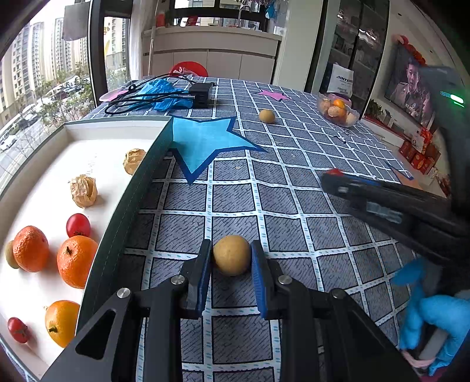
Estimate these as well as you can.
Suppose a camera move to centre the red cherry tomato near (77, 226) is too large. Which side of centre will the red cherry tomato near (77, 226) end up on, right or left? Right
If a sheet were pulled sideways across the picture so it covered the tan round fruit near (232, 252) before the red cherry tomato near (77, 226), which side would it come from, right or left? Right
